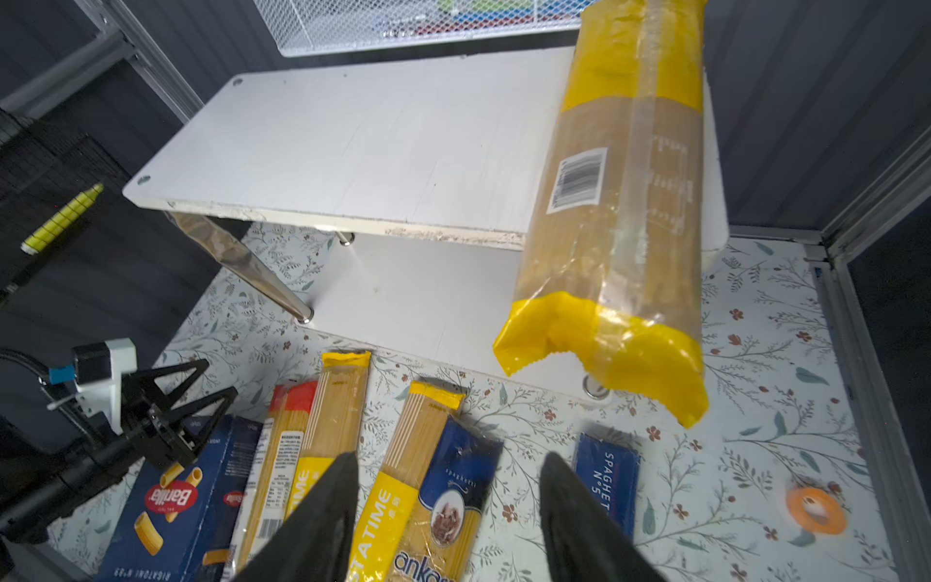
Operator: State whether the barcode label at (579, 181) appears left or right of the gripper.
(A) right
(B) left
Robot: (A)
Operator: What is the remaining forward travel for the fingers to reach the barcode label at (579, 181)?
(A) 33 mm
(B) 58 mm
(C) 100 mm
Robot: (C)
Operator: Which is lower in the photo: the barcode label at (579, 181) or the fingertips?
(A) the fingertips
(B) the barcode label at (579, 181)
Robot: (A)
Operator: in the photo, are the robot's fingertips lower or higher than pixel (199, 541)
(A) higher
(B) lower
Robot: (A)
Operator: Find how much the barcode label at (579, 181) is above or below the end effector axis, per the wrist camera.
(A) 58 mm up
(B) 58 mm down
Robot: (A)
